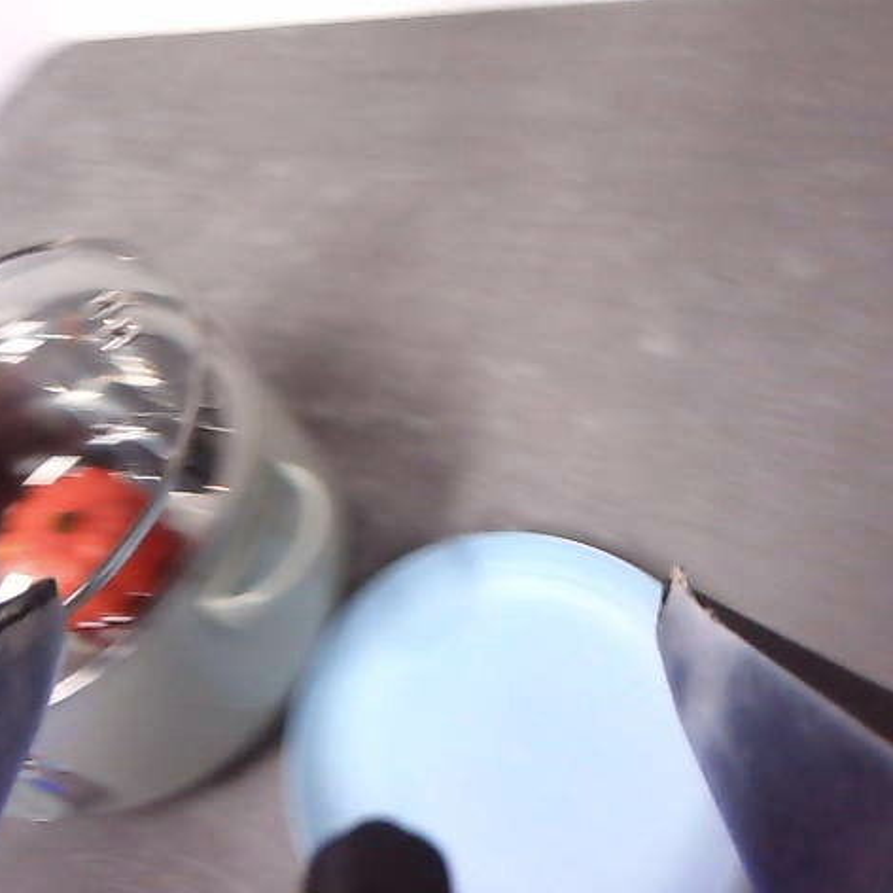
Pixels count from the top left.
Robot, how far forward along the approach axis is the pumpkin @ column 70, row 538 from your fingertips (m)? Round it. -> 0.25
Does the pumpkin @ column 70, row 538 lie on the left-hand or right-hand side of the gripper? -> left
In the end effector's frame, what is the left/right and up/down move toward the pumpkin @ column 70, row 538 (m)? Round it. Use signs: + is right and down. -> -0.14, 0.12
